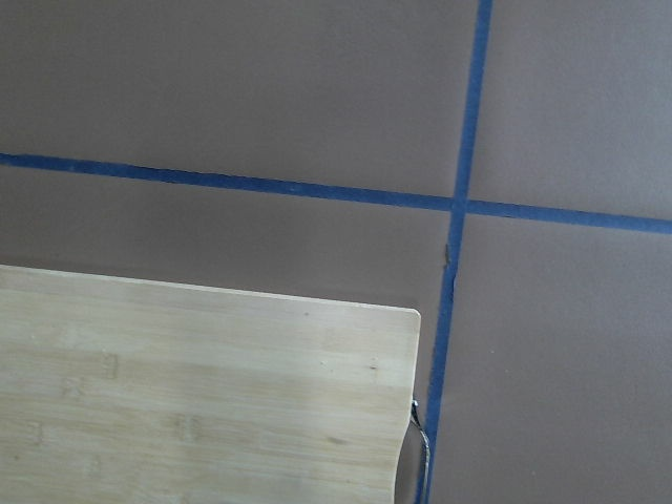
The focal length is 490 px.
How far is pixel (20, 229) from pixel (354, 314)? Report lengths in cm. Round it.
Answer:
26 cm.
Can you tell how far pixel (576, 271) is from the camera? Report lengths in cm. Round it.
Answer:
36 cm.
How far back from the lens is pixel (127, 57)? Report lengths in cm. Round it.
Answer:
36 cm.
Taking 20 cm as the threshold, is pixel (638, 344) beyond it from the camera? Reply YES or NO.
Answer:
YES.
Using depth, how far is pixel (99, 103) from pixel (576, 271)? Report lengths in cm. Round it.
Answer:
38 cm.
